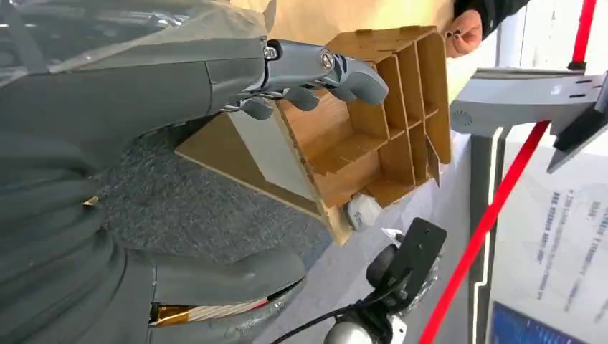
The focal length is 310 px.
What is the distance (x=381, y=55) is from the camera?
29.7 centimetres

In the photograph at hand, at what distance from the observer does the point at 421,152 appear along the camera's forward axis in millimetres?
392

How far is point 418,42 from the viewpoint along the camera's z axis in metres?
0.33

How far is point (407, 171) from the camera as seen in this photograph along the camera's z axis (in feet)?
1.32

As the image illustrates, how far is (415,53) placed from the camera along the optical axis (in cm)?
31.6

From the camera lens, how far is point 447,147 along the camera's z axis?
39.1cm

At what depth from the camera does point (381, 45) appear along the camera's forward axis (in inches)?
12.39

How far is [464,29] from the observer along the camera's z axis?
0.56 meters
